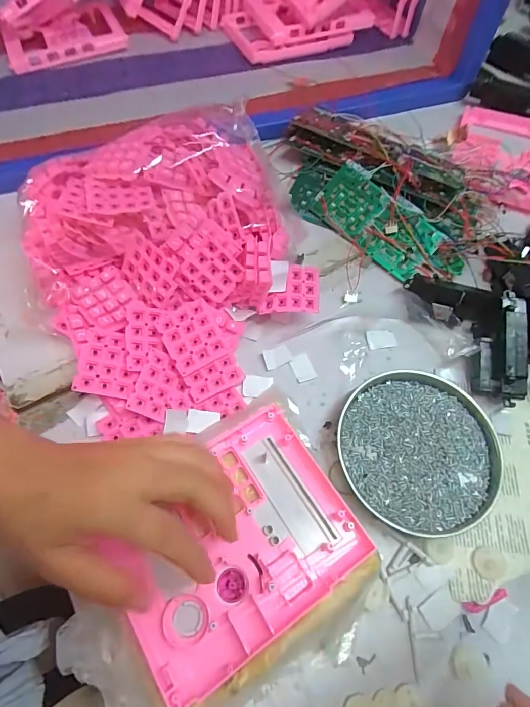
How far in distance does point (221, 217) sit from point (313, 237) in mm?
122

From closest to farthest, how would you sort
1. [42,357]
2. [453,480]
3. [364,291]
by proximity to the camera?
[453,480] → [42,357] → [364,291]

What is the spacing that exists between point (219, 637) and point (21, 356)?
0.295 m

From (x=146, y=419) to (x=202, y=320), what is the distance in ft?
0.333

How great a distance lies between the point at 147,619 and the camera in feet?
0.848

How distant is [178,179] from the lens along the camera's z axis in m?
0.388

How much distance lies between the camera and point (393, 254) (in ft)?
1.419

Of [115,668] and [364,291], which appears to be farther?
[364,291]

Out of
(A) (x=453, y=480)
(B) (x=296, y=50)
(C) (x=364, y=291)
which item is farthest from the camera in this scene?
(B) (x=296, y=50)

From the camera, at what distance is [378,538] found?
317 millimetres

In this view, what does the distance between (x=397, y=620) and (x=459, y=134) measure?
0.551 meters

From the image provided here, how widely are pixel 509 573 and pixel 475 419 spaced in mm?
121

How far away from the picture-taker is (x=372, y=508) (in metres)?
0.315

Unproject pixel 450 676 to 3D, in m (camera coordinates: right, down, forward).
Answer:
(0.133, 0.230, 0.278)

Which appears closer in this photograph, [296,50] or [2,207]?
[2,207]

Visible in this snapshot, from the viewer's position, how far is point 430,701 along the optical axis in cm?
26.9

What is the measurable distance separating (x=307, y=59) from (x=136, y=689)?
73.5cm

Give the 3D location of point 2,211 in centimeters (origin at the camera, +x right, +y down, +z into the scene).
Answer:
(-29.8, -16.1, 44.3)

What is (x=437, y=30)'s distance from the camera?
56.0 centimetres

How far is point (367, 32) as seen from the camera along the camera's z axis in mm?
594

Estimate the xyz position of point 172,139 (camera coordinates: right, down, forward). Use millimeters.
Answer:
(-95, -221, 402)

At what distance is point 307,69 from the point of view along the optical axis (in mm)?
560

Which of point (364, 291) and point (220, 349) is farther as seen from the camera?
point (364, 291)
